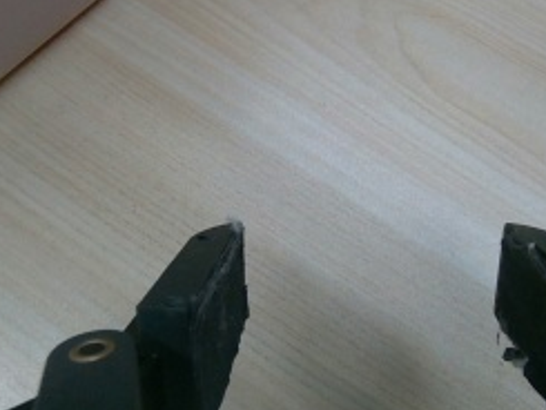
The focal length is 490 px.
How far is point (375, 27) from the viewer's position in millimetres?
165

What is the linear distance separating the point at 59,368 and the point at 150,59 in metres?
0.118

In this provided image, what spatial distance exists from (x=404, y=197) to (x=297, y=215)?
3.2 cm

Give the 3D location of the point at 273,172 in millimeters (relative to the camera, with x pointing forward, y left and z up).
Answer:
(144, 0, 9)

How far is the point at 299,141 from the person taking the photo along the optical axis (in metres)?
0.148

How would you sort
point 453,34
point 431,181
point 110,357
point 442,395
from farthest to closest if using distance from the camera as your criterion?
point 453,34 → point 431,181 → point 442,395 → point 110,357

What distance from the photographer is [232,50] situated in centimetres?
16.2

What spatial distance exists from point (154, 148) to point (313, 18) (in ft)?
0.229

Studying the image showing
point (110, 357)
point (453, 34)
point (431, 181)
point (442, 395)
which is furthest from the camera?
point (453, 34)

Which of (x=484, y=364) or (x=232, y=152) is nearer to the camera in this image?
(x=484, y=364)

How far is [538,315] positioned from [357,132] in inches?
3.37

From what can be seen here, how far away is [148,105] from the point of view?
0.504 ft

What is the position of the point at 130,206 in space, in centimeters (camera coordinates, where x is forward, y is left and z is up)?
(14.1, 3.9, 0.0)

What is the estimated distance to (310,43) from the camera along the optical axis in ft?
0.533

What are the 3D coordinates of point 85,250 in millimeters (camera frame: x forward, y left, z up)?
(136, 50, -12)

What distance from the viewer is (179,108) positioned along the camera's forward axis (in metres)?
0.153

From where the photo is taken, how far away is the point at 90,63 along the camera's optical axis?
16.0cm

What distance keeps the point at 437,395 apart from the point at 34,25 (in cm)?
15.4

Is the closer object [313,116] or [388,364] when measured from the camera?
[388,364]

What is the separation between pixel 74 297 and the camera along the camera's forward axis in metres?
0.131

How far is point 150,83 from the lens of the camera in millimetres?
157

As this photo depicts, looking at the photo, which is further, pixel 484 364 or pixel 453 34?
pixel 453 34
